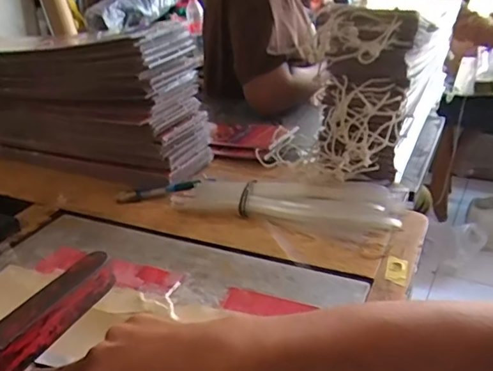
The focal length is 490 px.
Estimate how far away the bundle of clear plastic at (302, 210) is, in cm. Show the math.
Endpoints: (171, 205), (405, 208)
Actual size: about 30.3 cm
Size in pixels = sqrt((405 - 171)^2 + (208 - 205)^2) = 234 px
Depth = focal length * actual size / size in pixels = 490 * 30.3 / 234 = 63.4 cm
